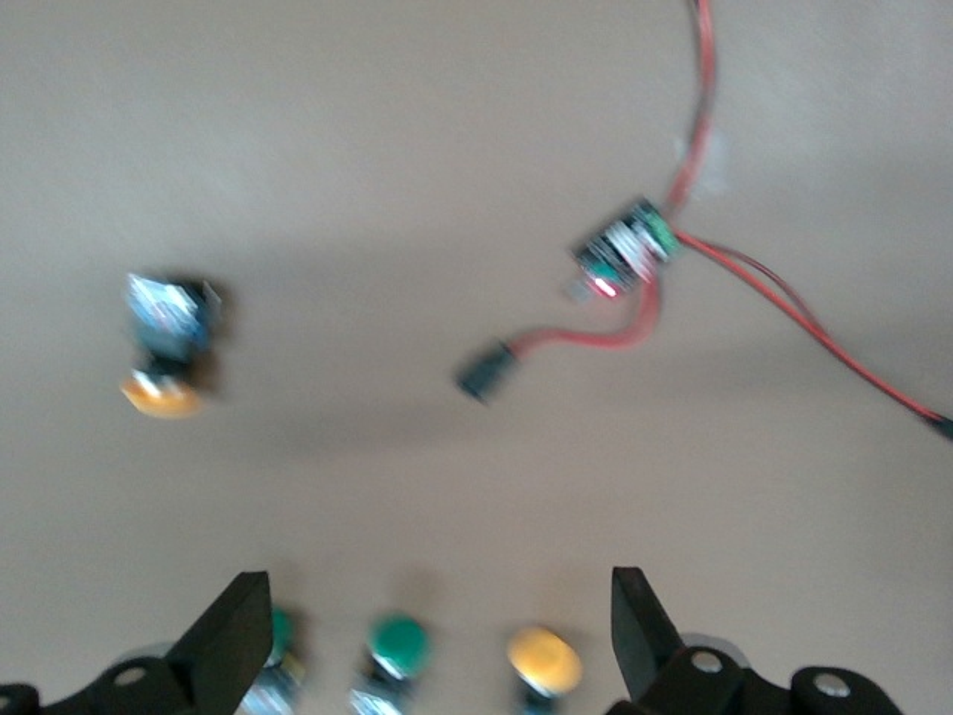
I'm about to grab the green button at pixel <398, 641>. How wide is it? 4.4 centimetres.
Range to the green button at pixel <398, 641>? 40.1 centimetres.
